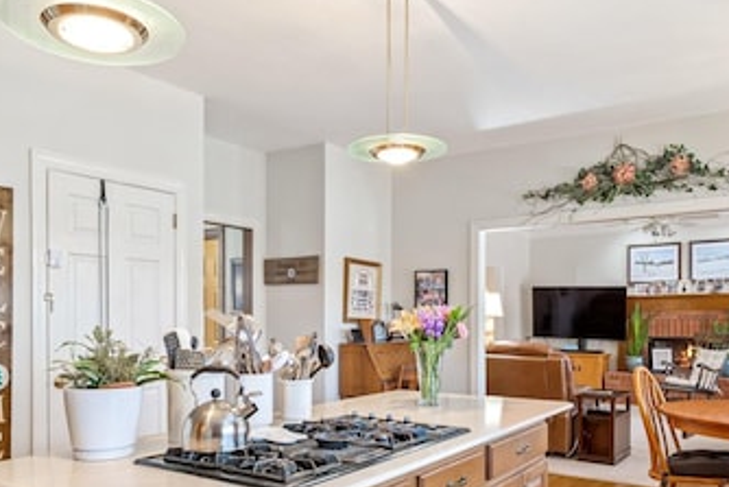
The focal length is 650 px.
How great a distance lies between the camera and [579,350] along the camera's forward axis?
9.48m

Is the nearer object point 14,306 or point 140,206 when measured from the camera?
point 14,306

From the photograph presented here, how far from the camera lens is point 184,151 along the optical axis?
4.19 metres

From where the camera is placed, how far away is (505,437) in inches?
86.9

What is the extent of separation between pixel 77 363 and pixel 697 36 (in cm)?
332

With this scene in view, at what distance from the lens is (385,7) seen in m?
3.18

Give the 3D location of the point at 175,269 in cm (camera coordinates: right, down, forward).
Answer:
(-116, 18, 402)

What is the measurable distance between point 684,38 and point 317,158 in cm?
287

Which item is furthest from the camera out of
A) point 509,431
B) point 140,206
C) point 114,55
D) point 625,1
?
point 140,206

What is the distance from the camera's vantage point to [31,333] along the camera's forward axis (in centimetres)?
322

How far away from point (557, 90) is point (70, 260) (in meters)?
3.08

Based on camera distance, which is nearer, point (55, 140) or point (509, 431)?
point (509, 431)

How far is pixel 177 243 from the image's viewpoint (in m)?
4.04

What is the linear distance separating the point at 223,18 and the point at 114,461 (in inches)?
91.5

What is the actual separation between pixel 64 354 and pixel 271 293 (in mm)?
2344

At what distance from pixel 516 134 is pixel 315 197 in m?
1.68

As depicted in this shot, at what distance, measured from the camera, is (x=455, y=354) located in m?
5.72

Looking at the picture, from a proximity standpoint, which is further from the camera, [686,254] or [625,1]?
[686,254]

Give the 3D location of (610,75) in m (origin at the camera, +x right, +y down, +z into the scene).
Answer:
(1.46, -0.98, 3.99)

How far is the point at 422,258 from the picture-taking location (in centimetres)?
591

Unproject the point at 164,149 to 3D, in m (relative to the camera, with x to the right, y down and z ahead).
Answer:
(-1.22, -0.55, 4.06)

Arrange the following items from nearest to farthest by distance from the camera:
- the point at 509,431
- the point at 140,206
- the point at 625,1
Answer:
the point at 509,431 < the point at 625,1 < the point at 140,206

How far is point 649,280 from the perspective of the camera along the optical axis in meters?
9.45
